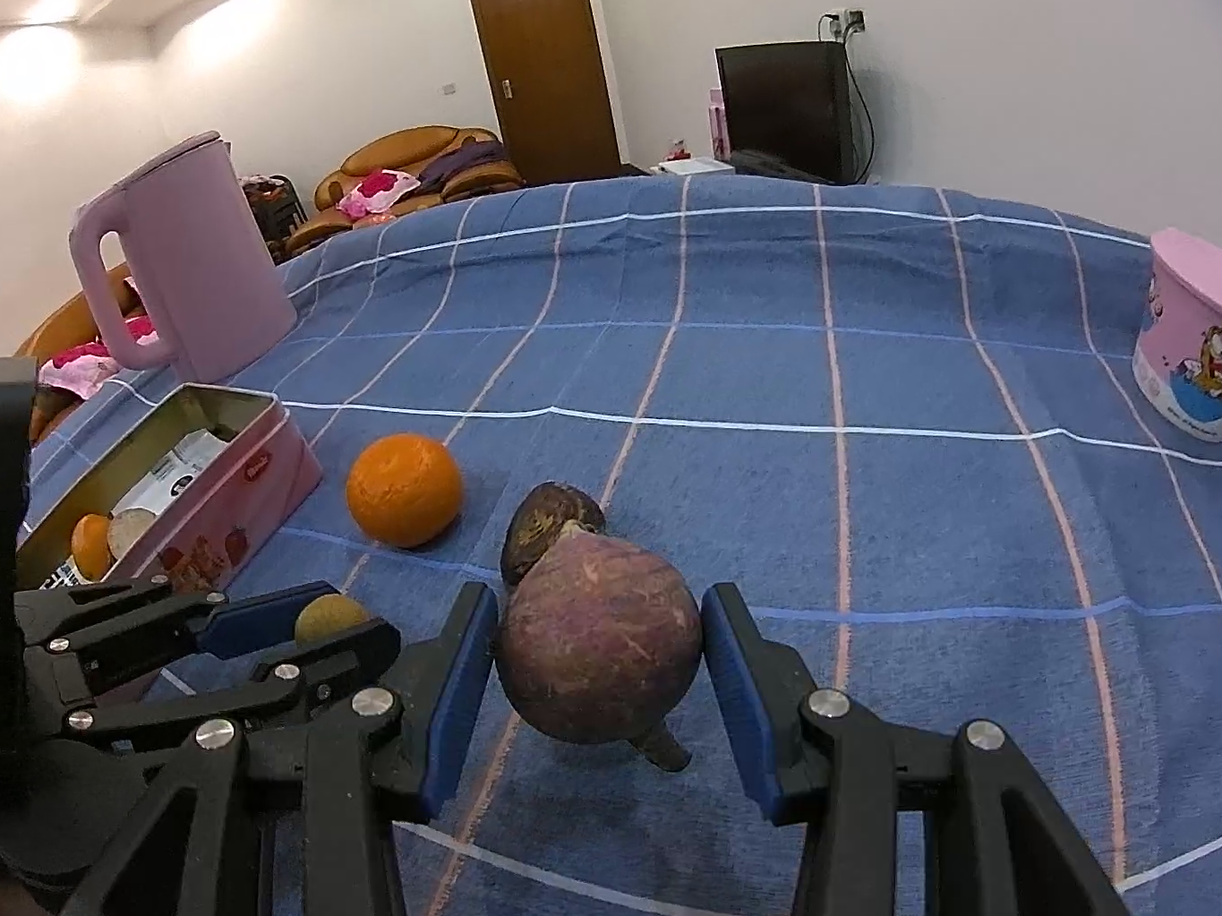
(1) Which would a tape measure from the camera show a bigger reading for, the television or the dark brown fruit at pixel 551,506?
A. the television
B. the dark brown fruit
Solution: A
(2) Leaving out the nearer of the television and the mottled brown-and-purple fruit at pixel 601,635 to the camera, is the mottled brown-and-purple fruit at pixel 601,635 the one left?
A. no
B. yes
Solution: A
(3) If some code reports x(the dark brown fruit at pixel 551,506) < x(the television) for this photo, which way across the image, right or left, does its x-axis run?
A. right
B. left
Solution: A
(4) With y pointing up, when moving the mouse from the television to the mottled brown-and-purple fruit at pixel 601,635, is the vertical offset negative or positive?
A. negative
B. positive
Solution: A
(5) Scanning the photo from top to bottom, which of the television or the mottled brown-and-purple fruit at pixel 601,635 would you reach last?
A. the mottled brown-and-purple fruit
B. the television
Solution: A
